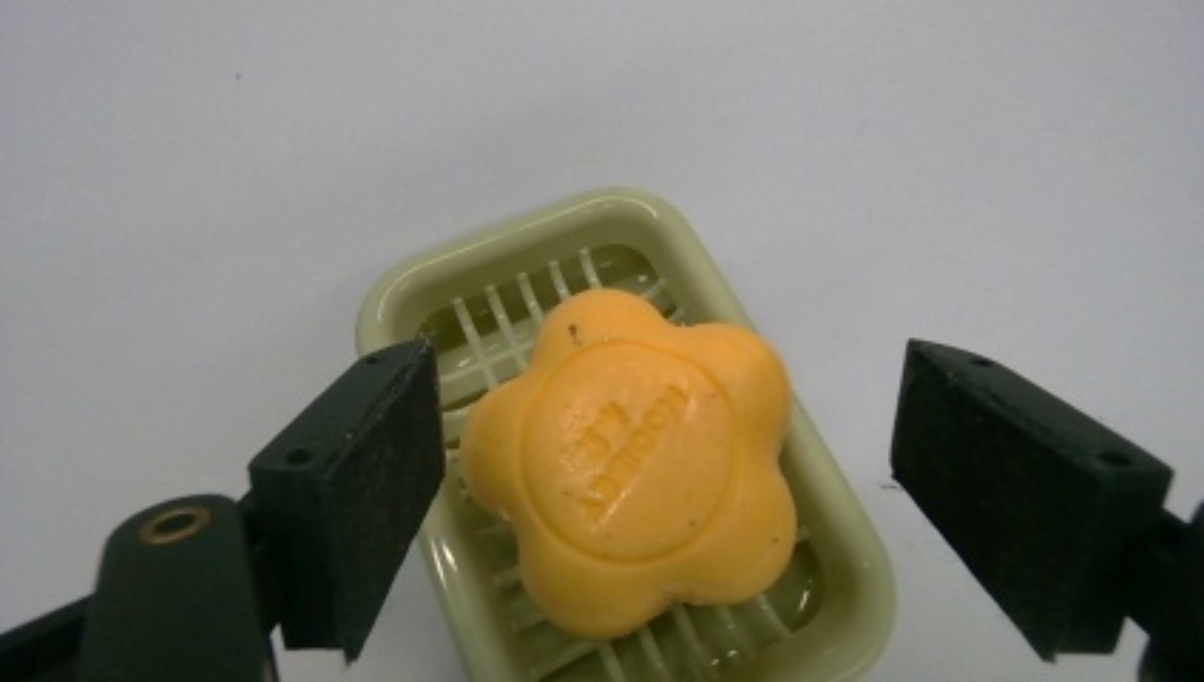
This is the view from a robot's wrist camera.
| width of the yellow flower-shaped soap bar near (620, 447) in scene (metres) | 0.057 |
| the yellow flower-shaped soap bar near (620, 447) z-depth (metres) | 0.104 |
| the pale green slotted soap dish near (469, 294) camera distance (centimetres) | 15.6 |
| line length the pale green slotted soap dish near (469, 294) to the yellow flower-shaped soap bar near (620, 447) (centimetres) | 7.0 |
